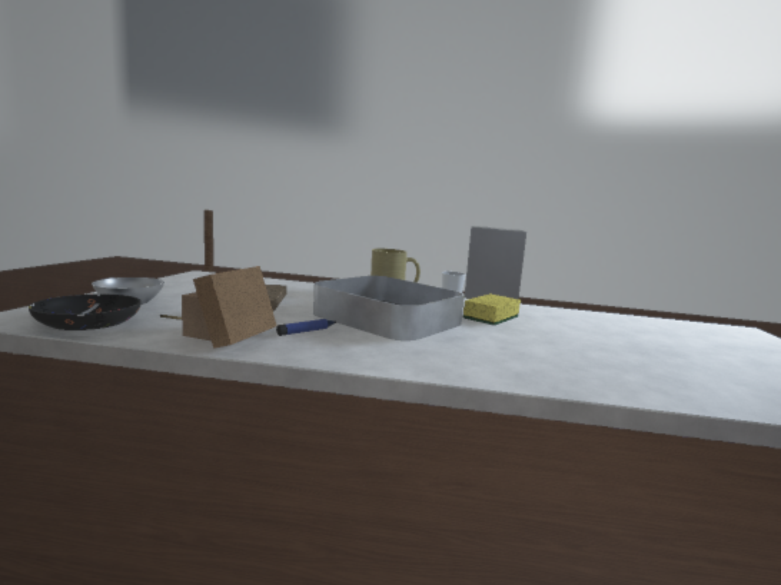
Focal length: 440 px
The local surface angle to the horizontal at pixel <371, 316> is 90°.
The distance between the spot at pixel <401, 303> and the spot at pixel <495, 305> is 21cm.
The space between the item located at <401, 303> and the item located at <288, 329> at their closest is 2cm.
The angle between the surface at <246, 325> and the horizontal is 71°.
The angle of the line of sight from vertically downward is 78°.
